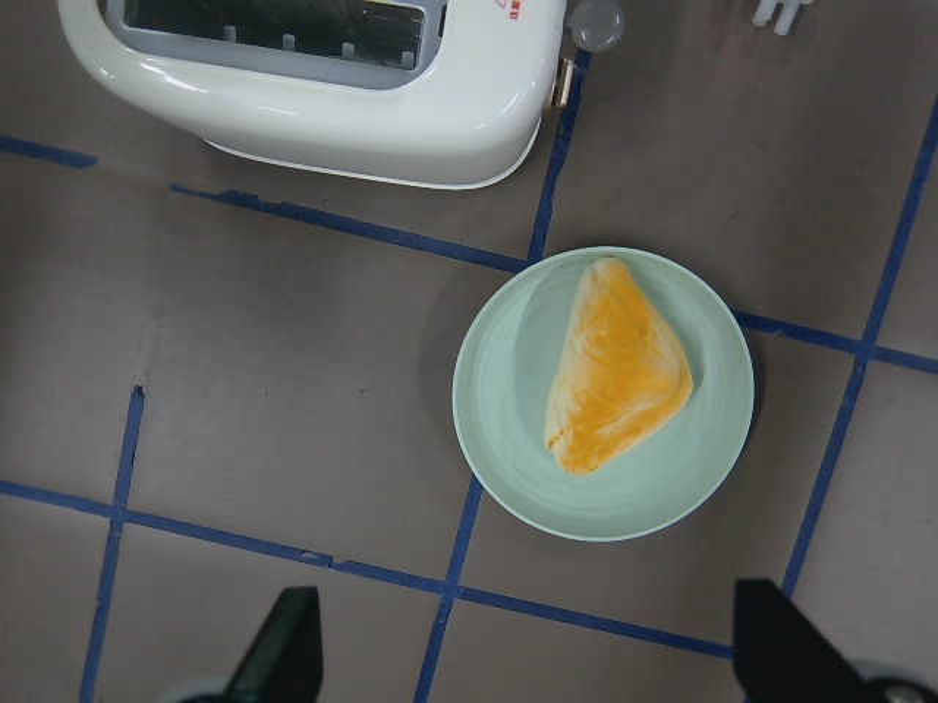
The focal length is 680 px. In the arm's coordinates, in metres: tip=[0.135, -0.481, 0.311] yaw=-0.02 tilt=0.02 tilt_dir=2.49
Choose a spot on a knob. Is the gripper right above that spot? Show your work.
Knob: pixel (595, 22)
Where the gripper would land: (498, 400)
Gap right in the image: about 0.043 m
Gap up in the image: about 0.195 m
Image right, in the arm's axes = (cos(yaw), sin(yaw)) = (cos(-0.02), sin(-0.02)) = (1.000, -0.020)
Image up, in the arm's axes = (-sin(yaw), cos(yaw)) = (0.020, 1.000)
Move = gap right * image right + gap up * image up = 0.043 * (1.000, -0.020) + 0.195 * (0.020, 1.000) = (0.047, 0.194) m
New position = tip + move = (0.135, -0.481) + (0.047, 0.194) = (0.182, -0.287) m
Distance to move = sqrt(0.047^2 + 0.194^2) = 0.200 m
Lined up (within 0.02 m)? 0.200 >= 0.02, so no
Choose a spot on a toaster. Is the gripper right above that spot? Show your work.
Toaster: pixel (317, 72)
Where the gripper would land: (498, 400)
Gap right in the image: about -0.080 m
Gap up in the image: about 0.170 m
Image right, in the arm's axes = (cos(yaw), sin(yaw)) = (cos(-0.02), sin(-0.02)) = (1.000, -0.020)
Image up, in the arm's axes = (-sin(yaw), cos(yaw)) = (0.020, 1.000)
Move = gap right * image right + gap up * image up = -0.080 * (1.000, -0.020) + 0.170 * (0.020, 1.000) = (-0.077, 0.172) m
New position = tip + move = (0.135, -0.481) + (-0.077, 0.172) = (0.058, -0.309) m
Distance to move = sqrt((-0.077)^2 + 0.172^2) = 0.188 m
Lined up (within 0.02 m)? 0.188 >= 0.02, so no
